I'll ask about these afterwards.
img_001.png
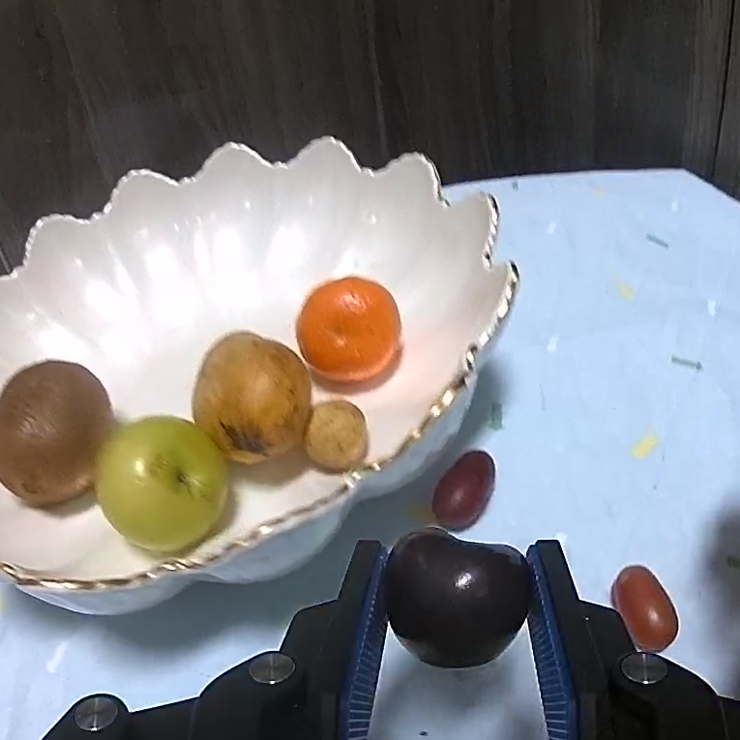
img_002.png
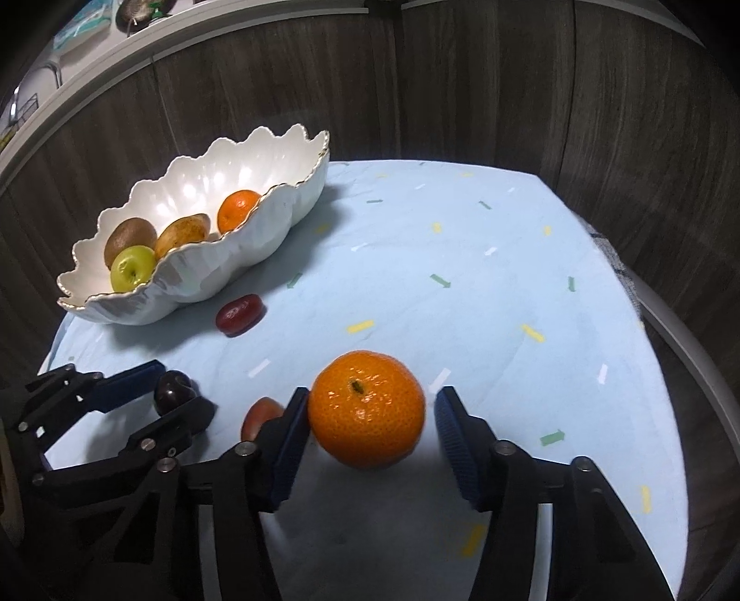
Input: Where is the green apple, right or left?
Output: left
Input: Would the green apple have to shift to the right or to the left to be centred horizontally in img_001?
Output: right
